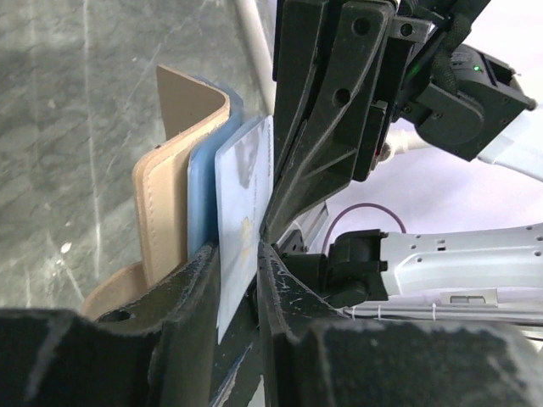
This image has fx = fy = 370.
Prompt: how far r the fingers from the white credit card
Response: Measured at the fingertips, my distance to the white credit card is 38 mm.

